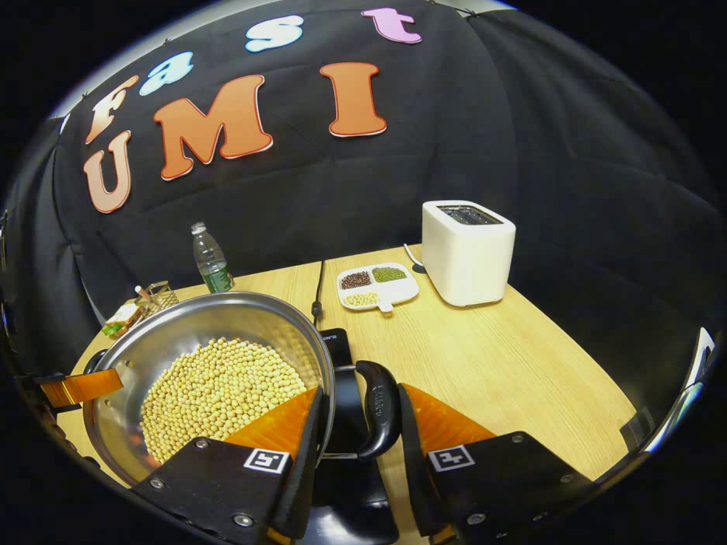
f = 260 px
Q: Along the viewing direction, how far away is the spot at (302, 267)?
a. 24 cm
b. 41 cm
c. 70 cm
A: c
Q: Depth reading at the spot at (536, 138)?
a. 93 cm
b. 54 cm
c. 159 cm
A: b
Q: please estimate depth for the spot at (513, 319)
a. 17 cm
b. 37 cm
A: b
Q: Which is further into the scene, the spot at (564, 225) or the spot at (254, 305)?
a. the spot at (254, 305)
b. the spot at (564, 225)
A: b
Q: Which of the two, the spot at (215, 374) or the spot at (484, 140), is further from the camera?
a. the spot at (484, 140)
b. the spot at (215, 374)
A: a
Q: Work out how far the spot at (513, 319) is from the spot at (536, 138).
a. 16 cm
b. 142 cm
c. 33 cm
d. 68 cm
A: d
